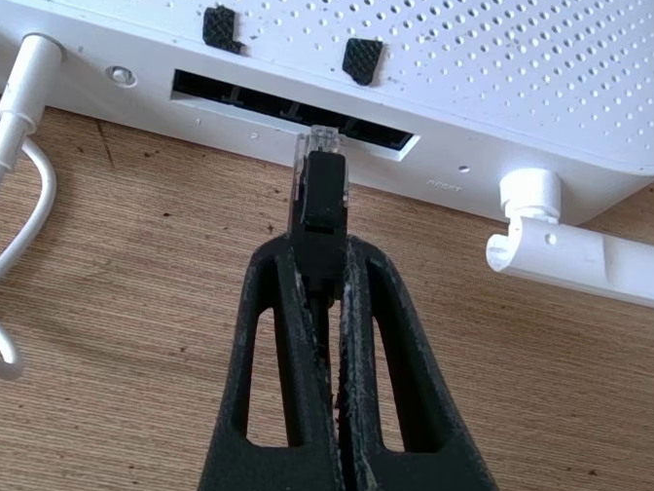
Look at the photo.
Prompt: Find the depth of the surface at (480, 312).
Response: 0.16 m.

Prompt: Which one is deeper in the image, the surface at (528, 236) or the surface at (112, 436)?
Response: The surface at (528, 236).

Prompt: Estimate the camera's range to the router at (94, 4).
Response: 0.12 m.

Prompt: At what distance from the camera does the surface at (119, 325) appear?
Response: 0.13 m.

